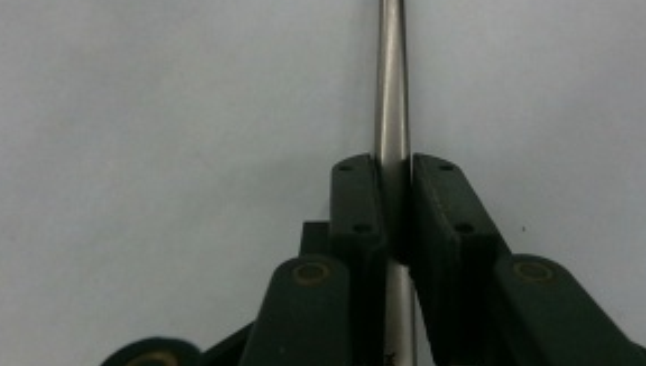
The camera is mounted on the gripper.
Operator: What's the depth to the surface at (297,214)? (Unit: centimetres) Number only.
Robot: 11.4
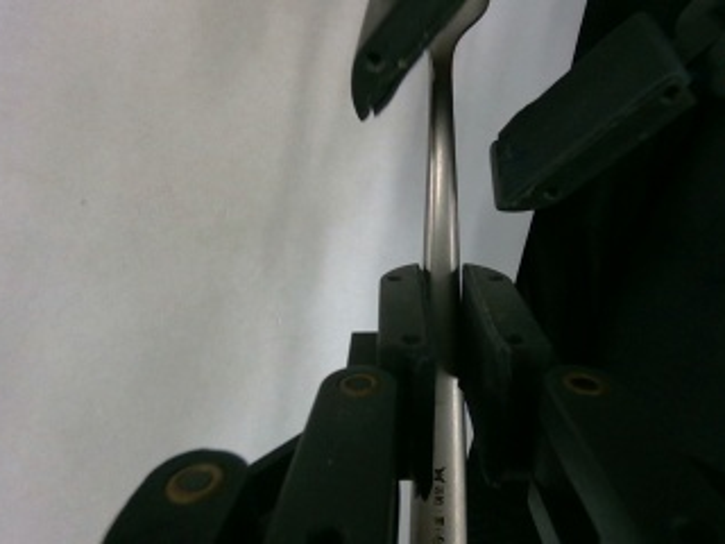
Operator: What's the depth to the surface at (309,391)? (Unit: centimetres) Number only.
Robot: 16.7
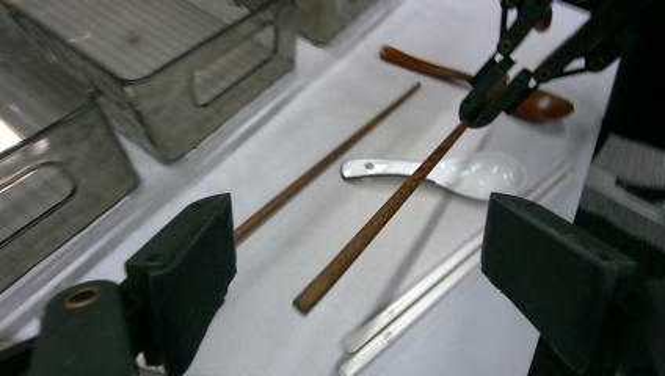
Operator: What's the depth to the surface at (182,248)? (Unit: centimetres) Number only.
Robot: 7.0
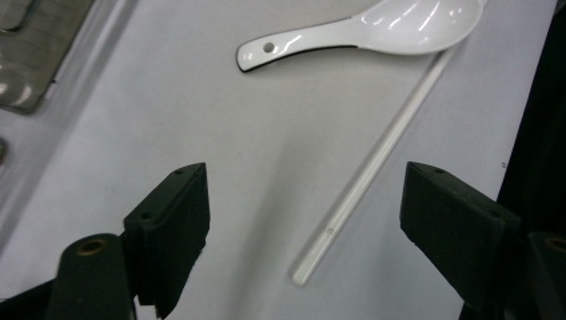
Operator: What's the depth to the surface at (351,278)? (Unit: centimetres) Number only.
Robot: 15.5
